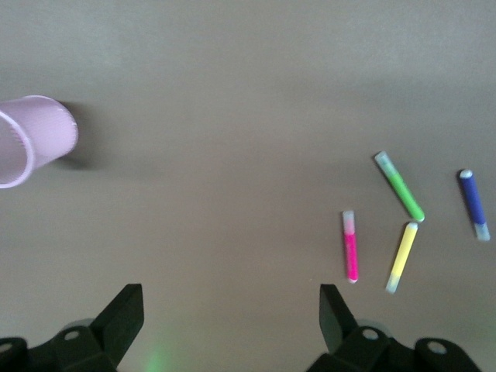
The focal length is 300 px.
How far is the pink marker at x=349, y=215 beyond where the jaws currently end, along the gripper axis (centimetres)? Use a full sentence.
Moving straight along its axis, the tool tip reaches the level of the pink marker at x=349, y=215 after 28.7 centimetres.

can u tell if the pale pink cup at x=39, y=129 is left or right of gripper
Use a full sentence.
To reach the pale pink cup at x=39, y=129, the hand has to go left.

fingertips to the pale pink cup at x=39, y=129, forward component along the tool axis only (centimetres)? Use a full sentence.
Only counting the approach direction, the pale pink cup at x=39, y=129 is forward of the fingertip plane by 17.1 centimetres.

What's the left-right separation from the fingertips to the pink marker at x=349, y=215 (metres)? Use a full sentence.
The lateral offset of the pink marker at x=349, y=215 from the gripper fingertips is 0.158 metres right.

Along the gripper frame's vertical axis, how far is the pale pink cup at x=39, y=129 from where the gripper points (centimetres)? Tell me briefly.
You'd move 11.3 centimetres up.

